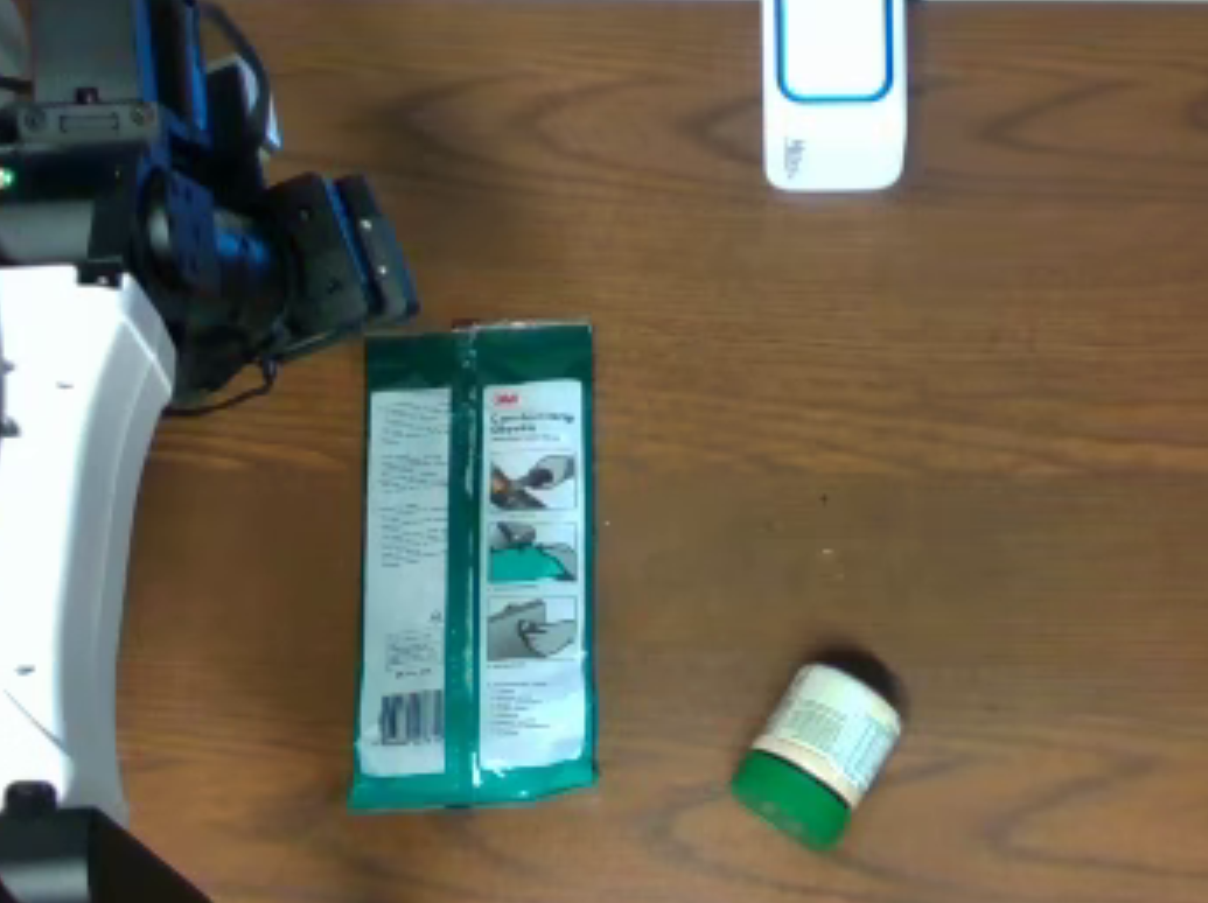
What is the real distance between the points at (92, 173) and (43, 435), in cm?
9.8
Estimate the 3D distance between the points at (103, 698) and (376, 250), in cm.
29.1
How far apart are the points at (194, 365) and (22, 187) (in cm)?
18.9
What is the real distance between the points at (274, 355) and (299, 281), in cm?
3.7
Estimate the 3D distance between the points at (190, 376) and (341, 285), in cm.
8.0
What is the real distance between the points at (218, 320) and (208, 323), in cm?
0.5
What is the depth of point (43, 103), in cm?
56.6
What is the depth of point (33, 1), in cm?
56.4
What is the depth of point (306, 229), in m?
0.686
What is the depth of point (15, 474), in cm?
46.5
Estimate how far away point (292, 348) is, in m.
0.698
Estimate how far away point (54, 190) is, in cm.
51.2
